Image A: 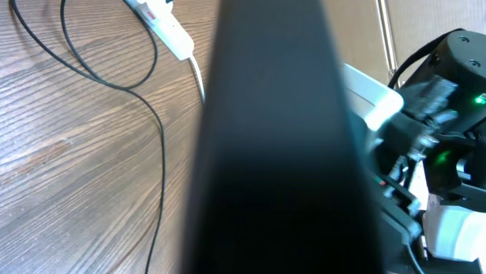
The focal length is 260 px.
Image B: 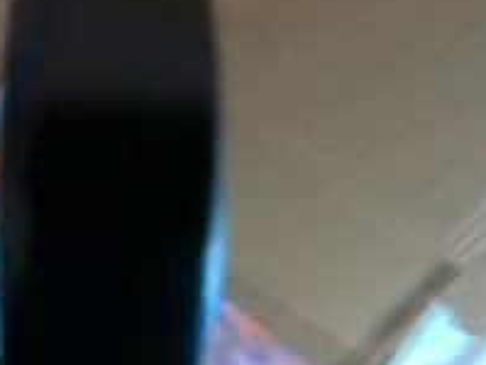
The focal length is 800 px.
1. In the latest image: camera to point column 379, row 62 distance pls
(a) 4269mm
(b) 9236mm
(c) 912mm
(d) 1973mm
(c) 912mm
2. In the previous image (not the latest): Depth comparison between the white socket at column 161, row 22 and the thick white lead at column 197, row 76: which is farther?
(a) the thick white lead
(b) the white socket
(a) the thick white lead
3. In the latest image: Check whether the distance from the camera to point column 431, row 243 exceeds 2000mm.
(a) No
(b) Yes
(a) No
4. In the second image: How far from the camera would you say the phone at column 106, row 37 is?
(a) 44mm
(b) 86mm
(a) 44mm
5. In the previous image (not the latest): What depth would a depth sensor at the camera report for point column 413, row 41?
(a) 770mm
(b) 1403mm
(a) 770mm
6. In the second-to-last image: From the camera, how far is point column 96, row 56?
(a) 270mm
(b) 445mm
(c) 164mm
(b) 445mm
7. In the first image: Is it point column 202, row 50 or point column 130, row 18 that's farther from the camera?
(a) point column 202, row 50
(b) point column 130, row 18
(a) point column 202, row 50
